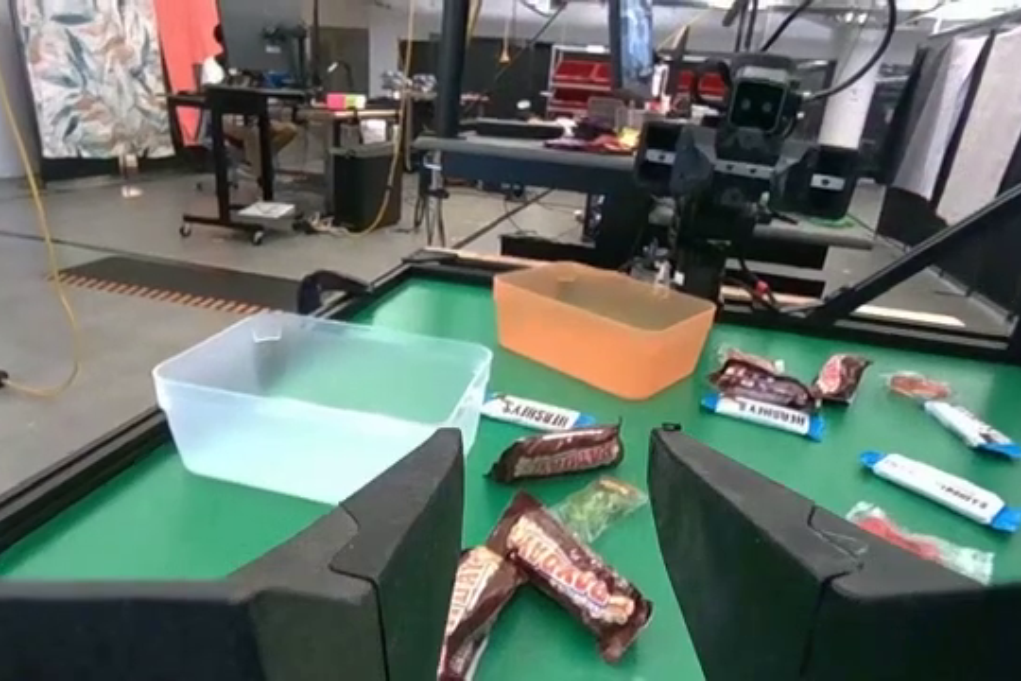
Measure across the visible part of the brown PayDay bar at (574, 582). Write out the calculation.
Real size ≈ 8.9 cm
Edges: (503, 517), (634, 637)
Size in pixels = sqrt((634 - 503)^2 + (637 - 517)^2) = 178 px
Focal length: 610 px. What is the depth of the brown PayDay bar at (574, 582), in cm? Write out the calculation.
Distance from the camera = focal length * real size / size in pixels = 610 * 8.9 / 178 = 30.5 cm
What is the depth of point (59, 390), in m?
2.123
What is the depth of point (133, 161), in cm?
538.7
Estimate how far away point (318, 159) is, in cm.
513.2
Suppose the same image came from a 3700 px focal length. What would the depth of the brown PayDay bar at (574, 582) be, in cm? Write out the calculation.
Distance from the camera = focal length * real size / size in pixels = 3700 * 8.9 / 178 = 185.0 cm
